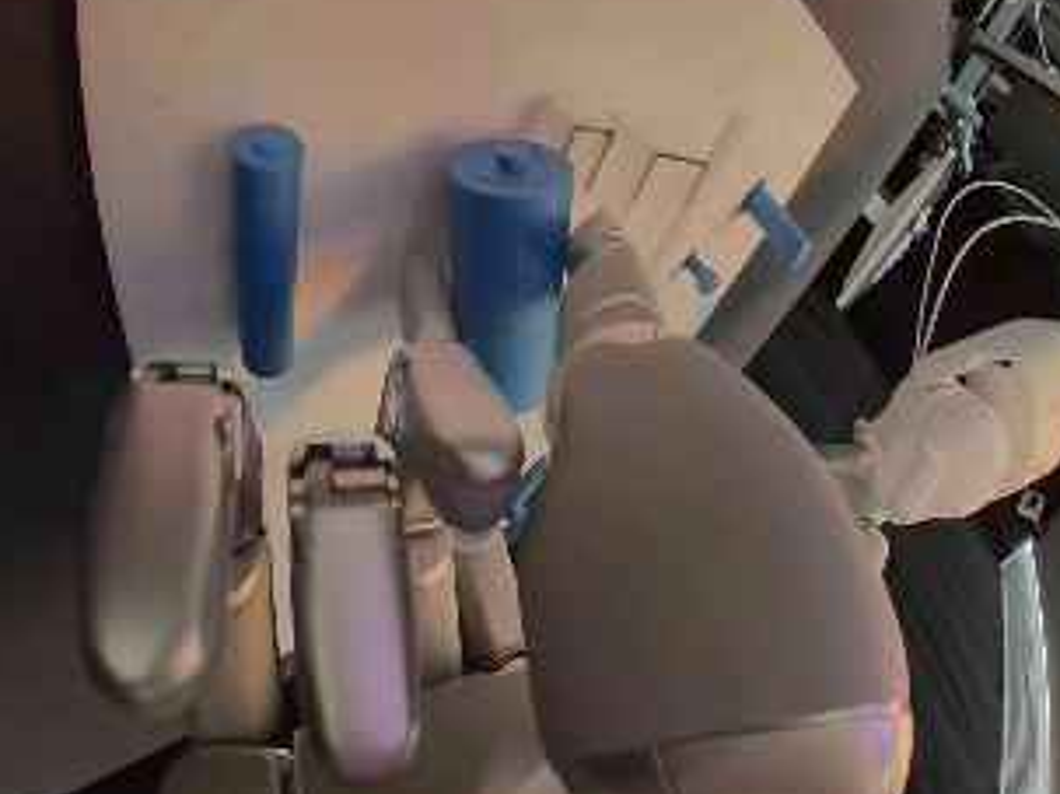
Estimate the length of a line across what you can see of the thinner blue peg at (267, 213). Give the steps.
Actual size ≈ 4.7 cm
Edges: (267, 124), (267, 376)
Size in the image = 376 − 124 = 252 px
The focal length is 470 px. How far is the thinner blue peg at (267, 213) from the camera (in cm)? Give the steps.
Distance = focal length × actual size ÷ size in the image = 470 × 4.7 ÷ 252 = 8.8 cm
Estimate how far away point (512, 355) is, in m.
0.13
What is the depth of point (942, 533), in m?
1.68
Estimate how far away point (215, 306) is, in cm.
9.7
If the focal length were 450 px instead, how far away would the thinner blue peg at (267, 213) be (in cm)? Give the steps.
Distance = focal length × actual size ÷ size in the image = 450 × 4.7 ÷ 252 = 8.4 cm
